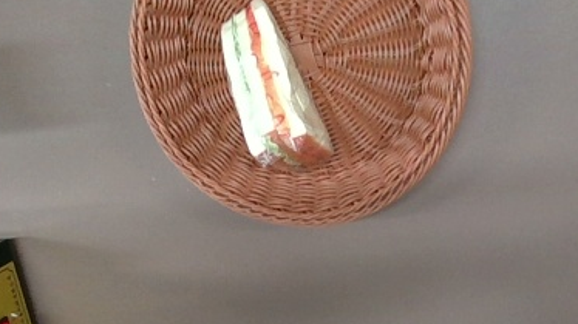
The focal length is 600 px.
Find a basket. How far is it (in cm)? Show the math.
Position in the image: (186, 144)
Edges: (130, 45), (472, 45)
Size in the image = 472 - 130 = 342 px
Physical size: about 29.1 cm
Depth = focal length * physical size / size in the image = 600 * 29.1 / 342 = 51.1 cm
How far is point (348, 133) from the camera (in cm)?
56.6
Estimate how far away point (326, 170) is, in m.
0.57
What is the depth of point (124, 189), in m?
0.61
